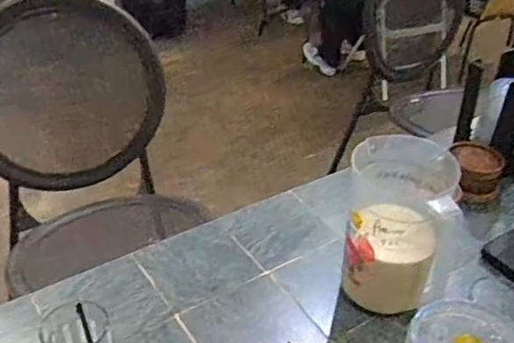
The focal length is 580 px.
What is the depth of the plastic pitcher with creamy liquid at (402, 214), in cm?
74.8
